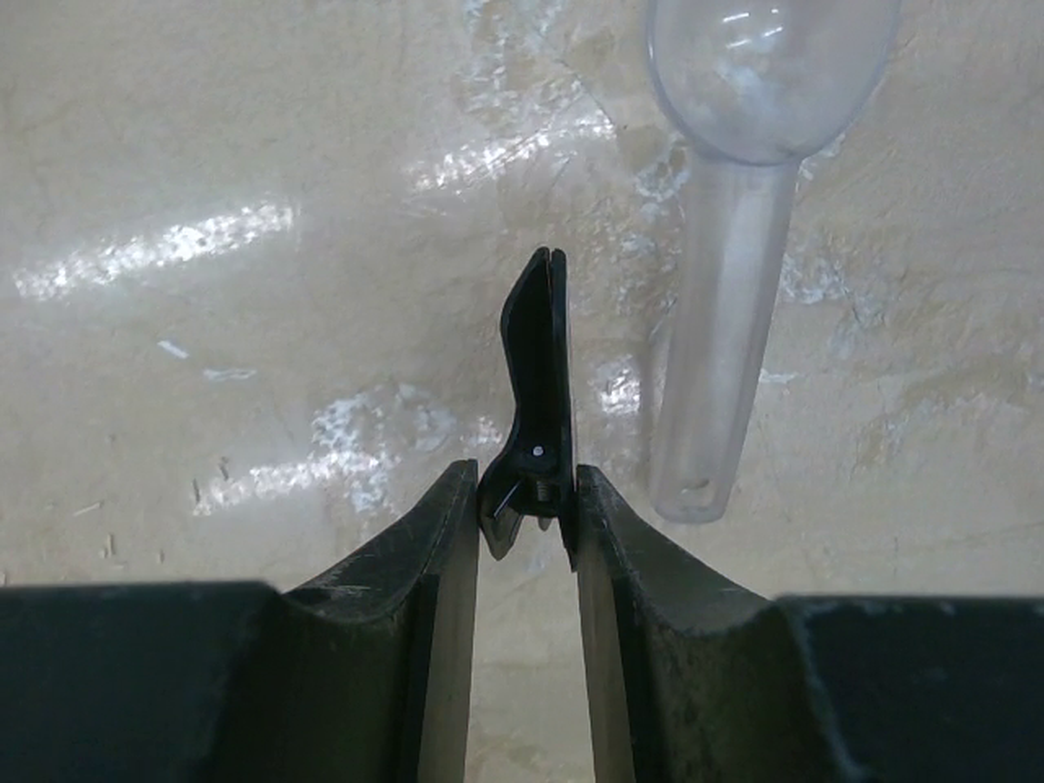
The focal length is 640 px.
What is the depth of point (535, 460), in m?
0.138
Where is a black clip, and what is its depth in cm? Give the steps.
Pixel: (539, 392)
Opposite edges: (522, 517), (558, 251)
Span in the image = √((558 − 522)² + (517 − 251)²) = 268 px
Physical span ≈ 5.7 cm
Depth = focal length × physical span ÷ span in the image = 640 × 5.7 ÷ 268 = 13.6 cm
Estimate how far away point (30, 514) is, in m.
0.225
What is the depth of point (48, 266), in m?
0.200
